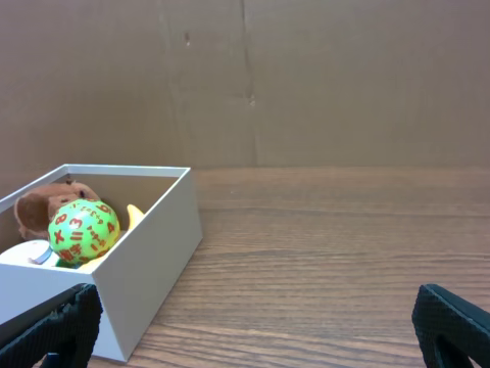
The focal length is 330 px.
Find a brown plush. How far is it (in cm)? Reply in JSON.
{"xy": [38, 204], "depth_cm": 35.2}
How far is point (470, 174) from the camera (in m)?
0.549
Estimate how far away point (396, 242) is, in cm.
40.6
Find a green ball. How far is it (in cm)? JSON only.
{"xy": [84, 226], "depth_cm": 31.2}
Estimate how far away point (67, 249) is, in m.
0.310
